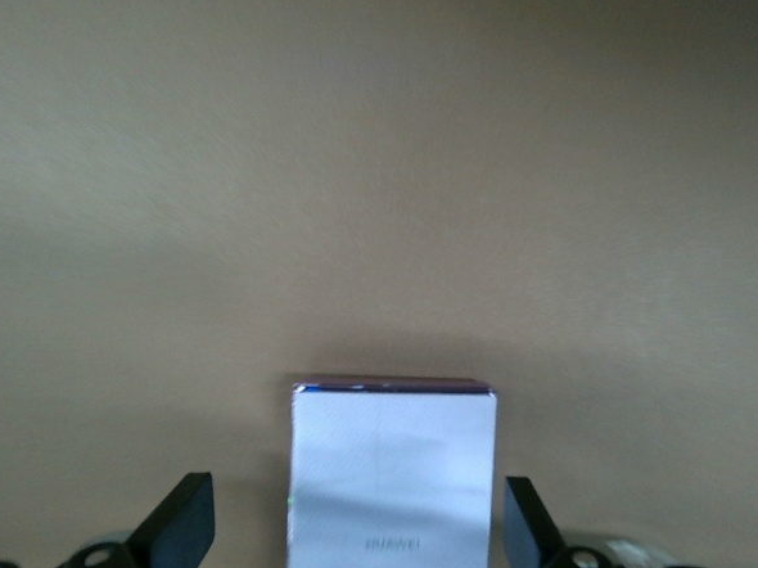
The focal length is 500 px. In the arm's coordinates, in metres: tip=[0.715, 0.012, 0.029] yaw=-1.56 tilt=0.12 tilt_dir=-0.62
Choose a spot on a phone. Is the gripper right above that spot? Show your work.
Phone: at (393, 492)
Where the gripper would land: (363, 471)
Offset right in the image: about 0.011 m
Offset up in the image: about -0.009 m
Image right, in the arm's axes = (cos(yaw), sin(yaw)) = (cos(-1.56), sin(-1.56)) = (0.011, -1.000)
Image up, in the arm's axes = (-sin(yaw), cos(yaw)) = (1.000, 0.011)
Move = offset right * image right + offset up * image up = 0.011 * (0.011, -1.000) + (-0.009) * (1.000, 0.011) = (-0.009, -0.011) m
Target = tip + move = (0.715, 0.012) + (-0.009, -0.011) = (0.706, 0.001) m
Distance to move = sqrt((-0.009)^2 + (-0.011)^2) = 0.014 m
Lined up (within 0.02 m)? 0.014 < 0.02, so yes
